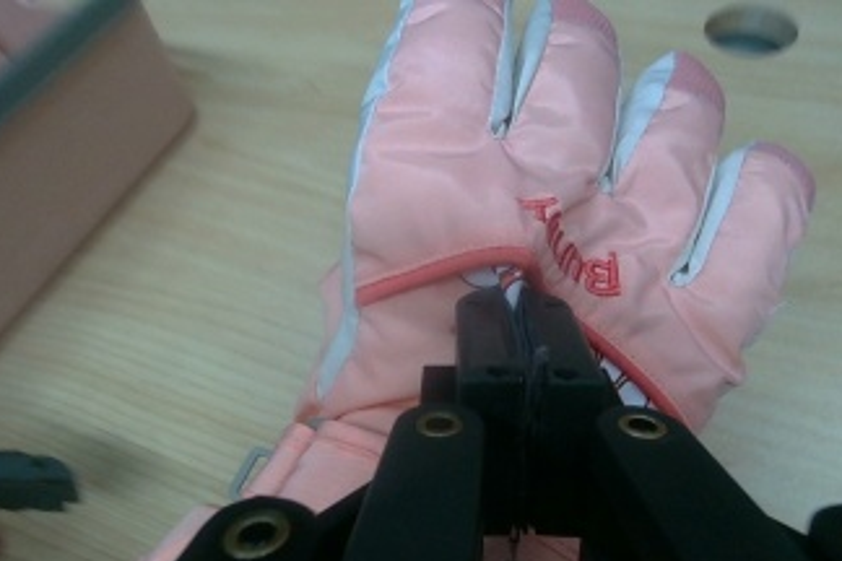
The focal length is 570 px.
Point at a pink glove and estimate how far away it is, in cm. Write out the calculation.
Position in the image: (508, 180)
Edges: (350, 228), (740, 346)
Apparent size = √((740 - 350)² + (346 - 228)²) = 407 px
Actual size ≈ 8.3 cm
Depth = focal length × actual size / apparent size = 570 × 8.3 / 407 = 11.6 cm
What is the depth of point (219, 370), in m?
0.244
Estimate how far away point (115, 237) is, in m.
0.296
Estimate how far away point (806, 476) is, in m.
0.190
